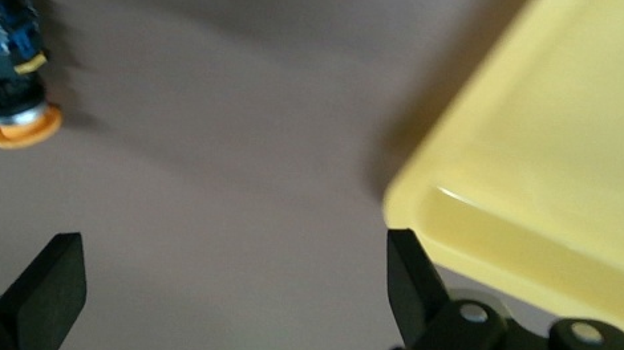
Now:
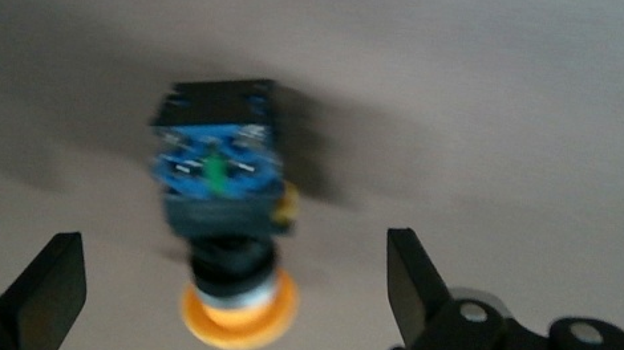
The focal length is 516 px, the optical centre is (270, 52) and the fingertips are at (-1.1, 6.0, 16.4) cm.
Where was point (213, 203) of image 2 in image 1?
out of view
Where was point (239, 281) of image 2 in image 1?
[11, 107]
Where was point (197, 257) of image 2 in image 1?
out of view
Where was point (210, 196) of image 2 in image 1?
out of view
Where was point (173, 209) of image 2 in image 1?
out of view
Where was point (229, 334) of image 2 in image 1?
[11, 140]
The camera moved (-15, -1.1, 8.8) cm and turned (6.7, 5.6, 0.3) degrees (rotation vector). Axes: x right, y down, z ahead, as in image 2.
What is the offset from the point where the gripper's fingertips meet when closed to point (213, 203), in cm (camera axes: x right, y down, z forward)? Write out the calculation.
Same point in image 1: out of view, so can't triangulate
Depth: about 14.6 cm
Right of the camera = (x - centre x) * depth / focal length = (213 - 270) * 14.6 / 516 = -1.6 cm
Down from the camera = (y - centre y) * depth / focal length = (203 - 52) * 14.6 / 516 = 4.3 cm
Offset = (right, down, depth) - fingertips = (-1.6, 4.3, 14.6) - (-1.1, 6.0, 16.4) = (-0.5, -1.7, -1.8) cm
Between the fingers? no
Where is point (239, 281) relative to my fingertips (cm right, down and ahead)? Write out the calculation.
Same point in image 1: (11, 107)
Lens distortion: small
Corrected for the turn = (11, 107) rotated by (-6.7, -5.6, -0.3) degrees = (-61, 176)
Parallax in x = -61 - 239 = -300 px
Pixels from centre = -61 - 270 = -331 px
Depth = (focal length * move right - pixels from centre * move ahead) / parallax = (516 * (-15) - (-331) * 8.8) / (-300) = (-7740 - (-2912.8)) / (-300) = -4827.2 / (-300) = 16.1 cm
Right of the camera = (x - centre x) * depth / focal length = (239 - 270) * 16.1 / 516 = -1.0 cm
Down from the camera = (y - centre y) * depth / focal length = (281 - 52) * 16.1 / 516 = 7.1 cm
Offset = (right, down, depth) - fingertips = (-1.0, 7.1, 16.1) - (-1.1, 6.0, 16.4) = (0.1, 1.1, -0.3) cm
Between the fingers? maybe
